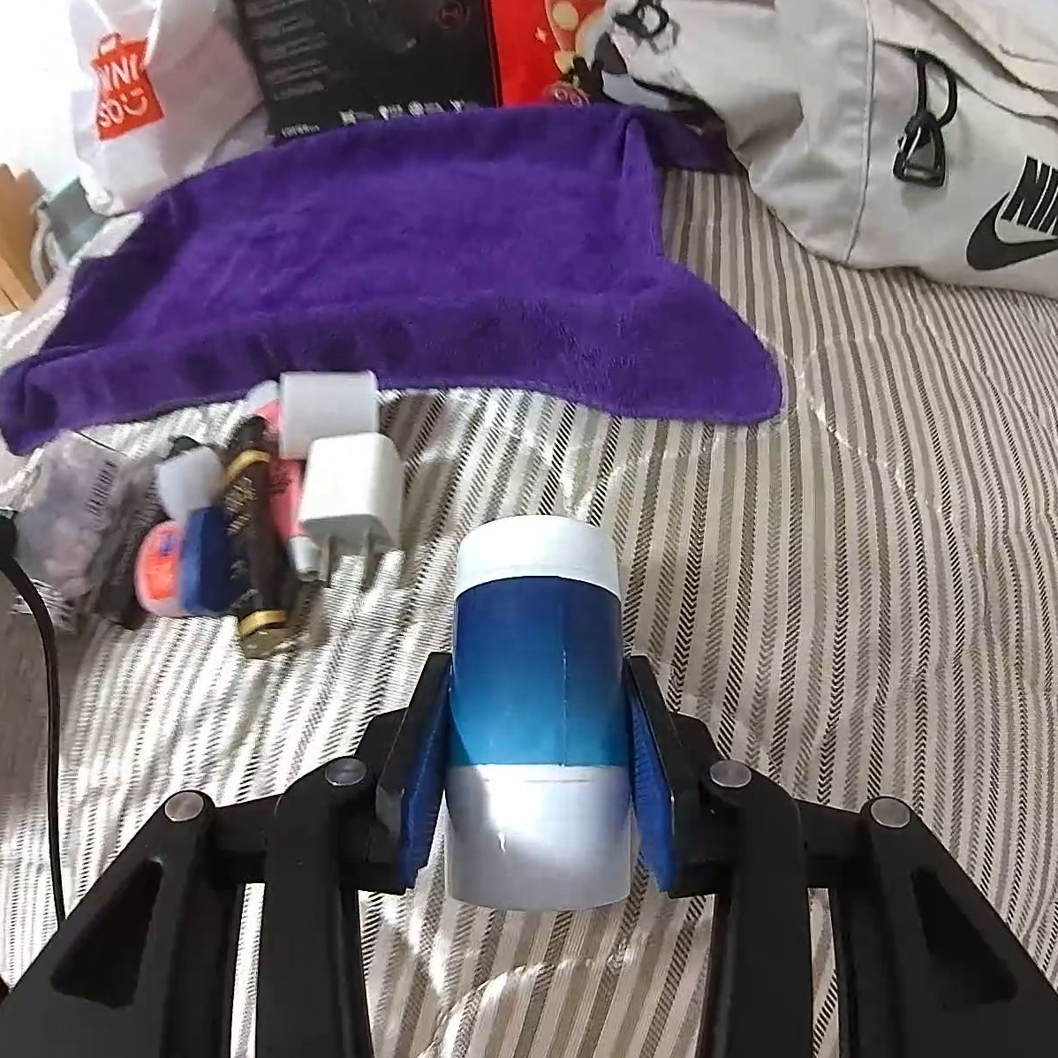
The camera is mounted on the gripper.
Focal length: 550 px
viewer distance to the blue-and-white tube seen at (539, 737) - 8.7 centimeters.
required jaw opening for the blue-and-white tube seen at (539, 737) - 3.2 centimeters.
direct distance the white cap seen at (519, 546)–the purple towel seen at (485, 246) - 18.4 centimeters.
